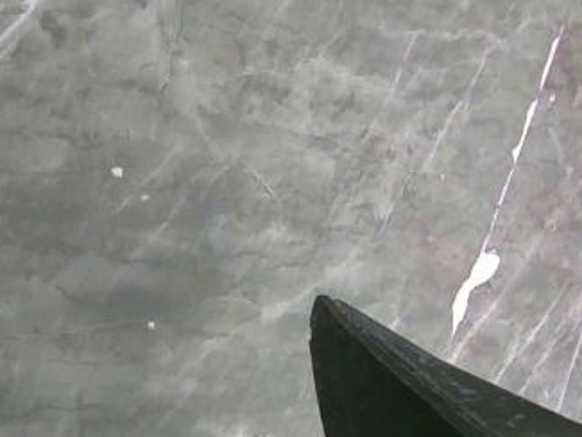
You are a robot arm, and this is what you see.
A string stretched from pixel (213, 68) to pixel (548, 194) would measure 0.157 meters.
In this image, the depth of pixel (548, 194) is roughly 0.311 meters.
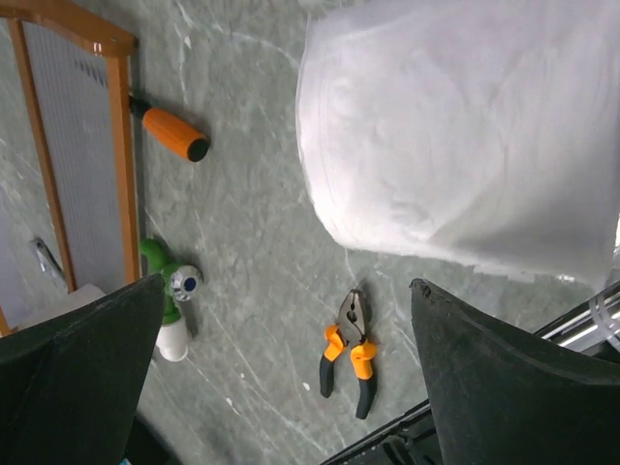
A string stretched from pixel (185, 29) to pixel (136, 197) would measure 0.211 meters.
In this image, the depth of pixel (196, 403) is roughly 0.627 meters.
